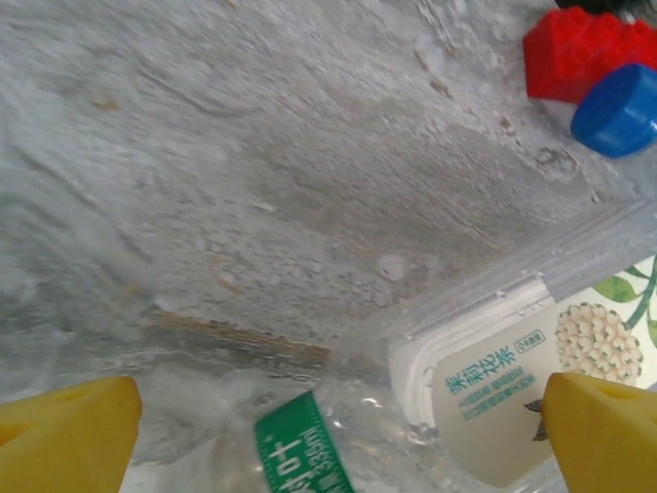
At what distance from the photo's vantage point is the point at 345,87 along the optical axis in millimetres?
164

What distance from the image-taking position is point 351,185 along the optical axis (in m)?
0.158

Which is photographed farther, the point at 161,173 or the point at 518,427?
the point at 161,173

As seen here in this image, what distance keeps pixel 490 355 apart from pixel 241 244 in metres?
0.090

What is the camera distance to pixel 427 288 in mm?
158

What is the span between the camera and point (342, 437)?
0.142 meters

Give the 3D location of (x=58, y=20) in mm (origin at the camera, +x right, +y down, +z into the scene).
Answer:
(-99, -82, 144)

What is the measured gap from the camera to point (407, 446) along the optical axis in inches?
5.74

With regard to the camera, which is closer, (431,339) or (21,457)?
(21,457)

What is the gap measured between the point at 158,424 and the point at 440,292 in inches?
4.36

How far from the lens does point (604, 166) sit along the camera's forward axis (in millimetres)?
186

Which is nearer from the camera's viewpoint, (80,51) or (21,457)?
(21,457)

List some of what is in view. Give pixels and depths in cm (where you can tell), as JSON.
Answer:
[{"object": "crushed clear bottle", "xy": [299, 457]}, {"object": "red block", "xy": [580, 52], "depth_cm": 16.5}, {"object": "white-labelled bottle", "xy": [494, 385], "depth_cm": 9.4}]

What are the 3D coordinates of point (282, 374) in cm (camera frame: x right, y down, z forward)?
(-1.8, 4.4, 14.1)

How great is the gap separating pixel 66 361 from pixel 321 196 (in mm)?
102

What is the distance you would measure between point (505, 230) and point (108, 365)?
0.158 metres

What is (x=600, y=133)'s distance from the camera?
0.150 m

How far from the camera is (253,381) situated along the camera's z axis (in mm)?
138
